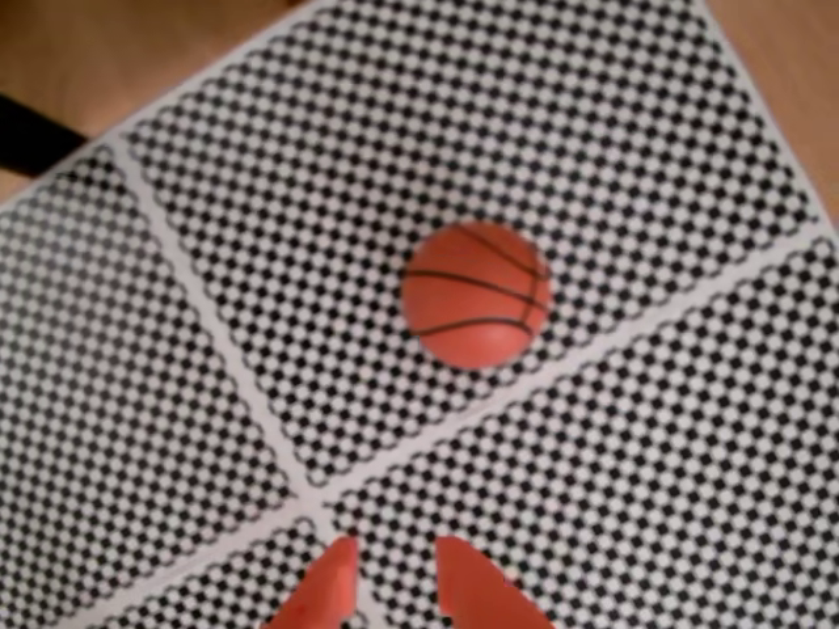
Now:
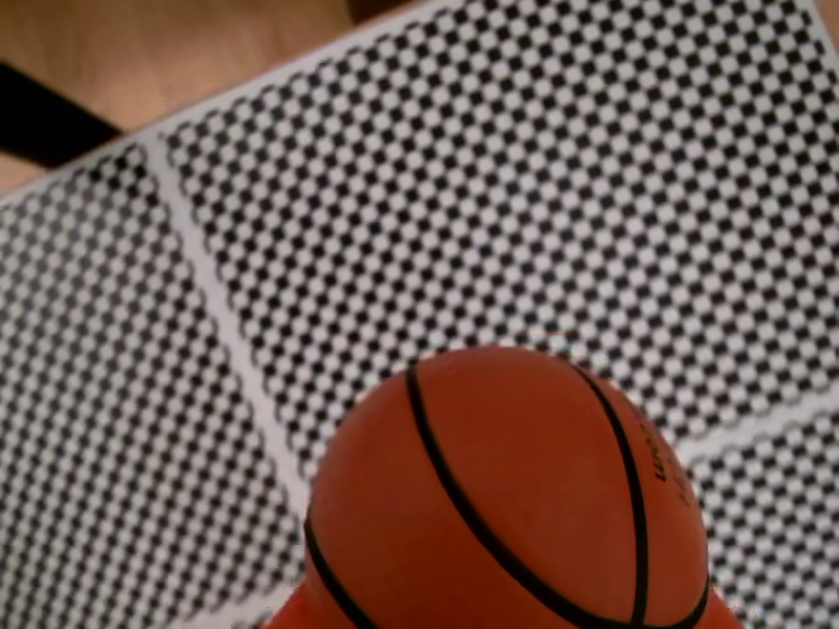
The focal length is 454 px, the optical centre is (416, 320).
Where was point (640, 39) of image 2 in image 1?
out of view
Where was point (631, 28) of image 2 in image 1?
out of view
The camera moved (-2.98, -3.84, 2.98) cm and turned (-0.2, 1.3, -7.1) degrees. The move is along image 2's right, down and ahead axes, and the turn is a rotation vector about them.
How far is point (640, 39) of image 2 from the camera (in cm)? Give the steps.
Same point in image 1: out of view, so can't triangulate
Estimated depth: about 18.8 cm
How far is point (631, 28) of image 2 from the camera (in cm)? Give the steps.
Same point in image 1: out of view, so can't triangulate
Estimated depth: about 18.8 cm
